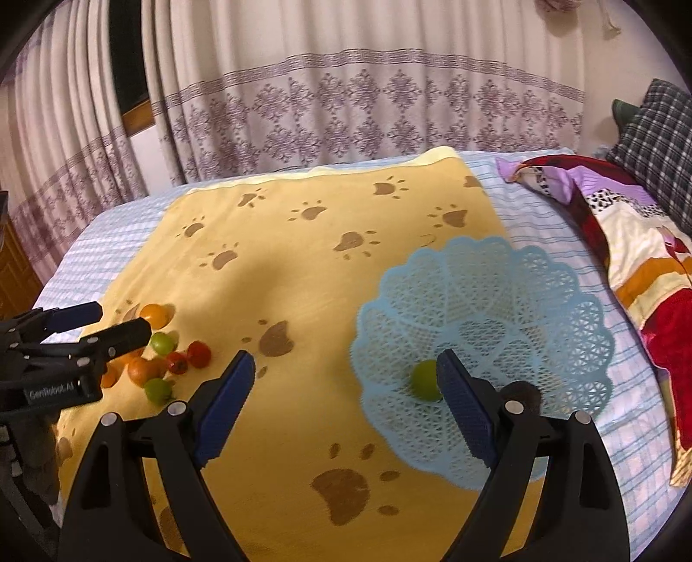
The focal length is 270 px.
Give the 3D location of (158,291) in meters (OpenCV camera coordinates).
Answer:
(-0.278, 0.012, 0.332)

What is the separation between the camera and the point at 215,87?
61.3 centimetres

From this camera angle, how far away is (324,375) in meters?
0.223

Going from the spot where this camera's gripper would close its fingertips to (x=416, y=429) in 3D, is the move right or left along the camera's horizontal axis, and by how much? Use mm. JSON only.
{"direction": "right", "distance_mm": 52}

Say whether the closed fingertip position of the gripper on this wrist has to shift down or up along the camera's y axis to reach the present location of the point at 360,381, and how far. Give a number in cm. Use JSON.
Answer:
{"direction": "down", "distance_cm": 3.2}

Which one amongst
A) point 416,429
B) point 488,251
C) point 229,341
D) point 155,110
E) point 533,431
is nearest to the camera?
point 533,431

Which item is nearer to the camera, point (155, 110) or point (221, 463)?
point (221, 463)

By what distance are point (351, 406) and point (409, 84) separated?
2.719 feet

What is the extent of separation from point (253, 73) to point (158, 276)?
71.4cm

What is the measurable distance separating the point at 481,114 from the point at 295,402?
0.946 m

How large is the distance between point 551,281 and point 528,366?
82 millimetres

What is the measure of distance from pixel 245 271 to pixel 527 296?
13.34 inches

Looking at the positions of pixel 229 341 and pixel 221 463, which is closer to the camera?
pixel 221 463

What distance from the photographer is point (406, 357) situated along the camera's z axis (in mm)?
219

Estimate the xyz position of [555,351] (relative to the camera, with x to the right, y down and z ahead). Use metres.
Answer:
(0.188, 0.060, 0.175)

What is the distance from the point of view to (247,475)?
0.161 meters

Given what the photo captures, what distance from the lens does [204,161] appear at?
28.99 inches

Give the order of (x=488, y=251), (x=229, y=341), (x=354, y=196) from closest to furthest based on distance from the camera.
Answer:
1. (x=488, y=251)
2. (x=229, y=341)
3. (x=354, y=196)

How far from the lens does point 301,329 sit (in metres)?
0.264

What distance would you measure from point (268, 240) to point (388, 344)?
0.259m

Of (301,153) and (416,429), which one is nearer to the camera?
(416,429)

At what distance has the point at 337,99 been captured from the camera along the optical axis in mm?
703

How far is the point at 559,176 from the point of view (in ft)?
0.966

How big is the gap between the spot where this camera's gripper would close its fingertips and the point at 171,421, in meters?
0.087

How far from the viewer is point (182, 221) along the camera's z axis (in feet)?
1.571

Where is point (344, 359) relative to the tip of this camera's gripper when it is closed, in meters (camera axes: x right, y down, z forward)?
(0.000, 0.031, 0.103)

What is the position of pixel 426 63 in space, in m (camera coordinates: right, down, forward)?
(0.253, -0.672, 0.572)
